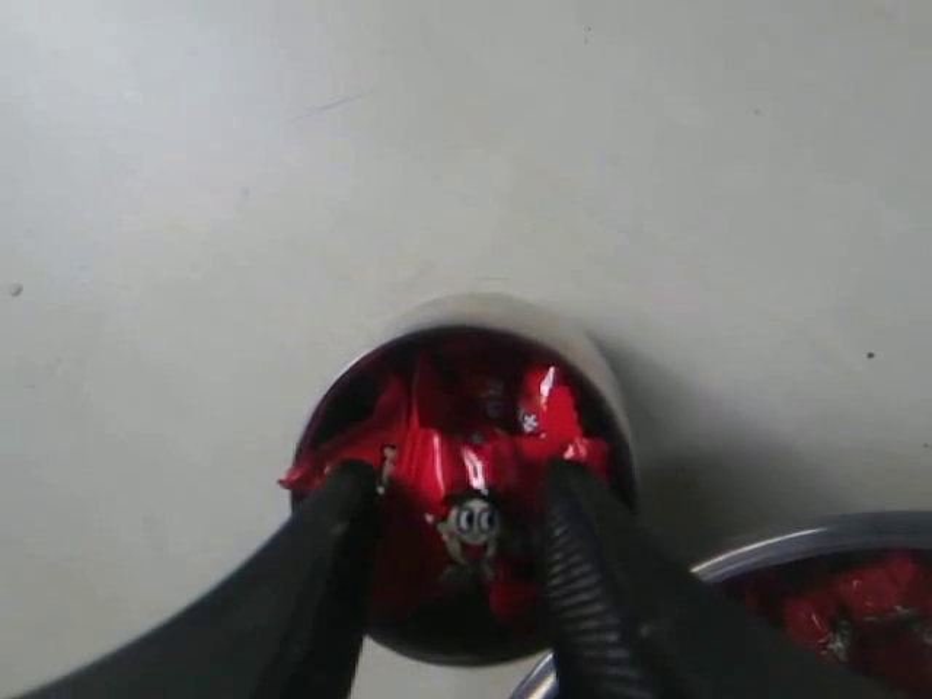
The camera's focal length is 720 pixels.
<question>Measure the gap from the fingertips to the red candies at (x=466, y=526). I need it in centimeters. Format: JSON</question>
<answer>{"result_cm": 0.9}</answer>
